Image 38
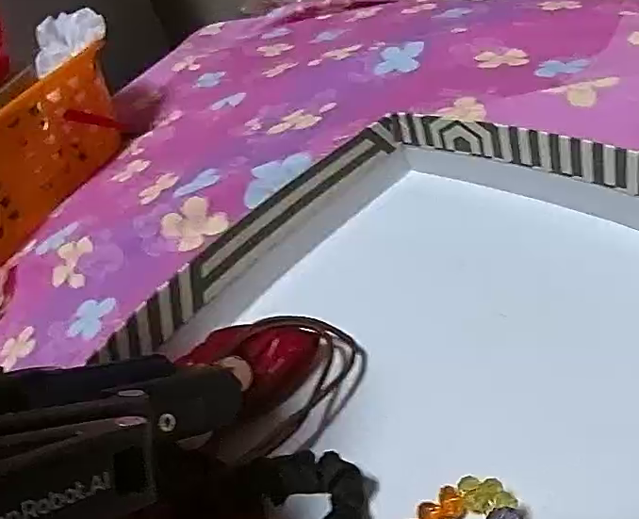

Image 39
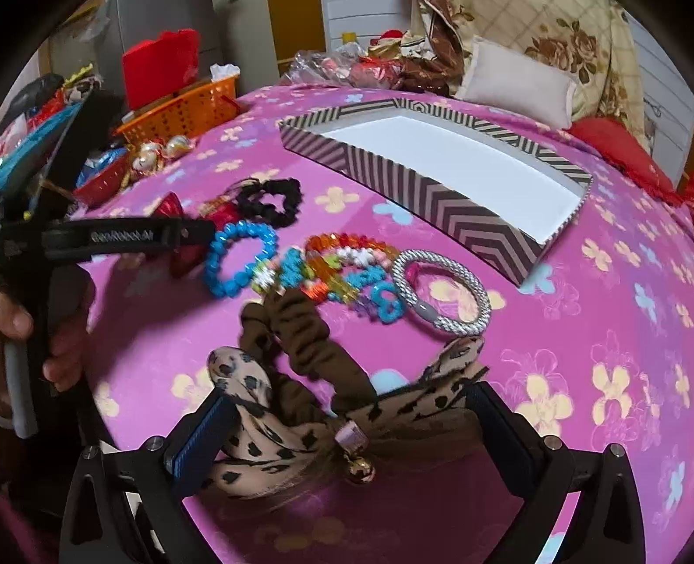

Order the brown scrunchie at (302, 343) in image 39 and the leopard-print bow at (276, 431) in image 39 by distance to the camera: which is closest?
The leopard-print bow.
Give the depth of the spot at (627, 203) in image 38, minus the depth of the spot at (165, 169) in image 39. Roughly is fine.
-17 centimeters.
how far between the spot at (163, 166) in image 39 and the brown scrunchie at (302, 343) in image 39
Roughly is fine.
Around 50 centimeters.
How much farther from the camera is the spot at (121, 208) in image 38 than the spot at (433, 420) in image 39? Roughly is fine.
37 centimeters.
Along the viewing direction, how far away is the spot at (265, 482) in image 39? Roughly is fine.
Around 8 centimeters.
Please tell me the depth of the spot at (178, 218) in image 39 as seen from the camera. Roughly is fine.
Around 12 centimeters.
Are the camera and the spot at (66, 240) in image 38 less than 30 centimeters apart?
No.
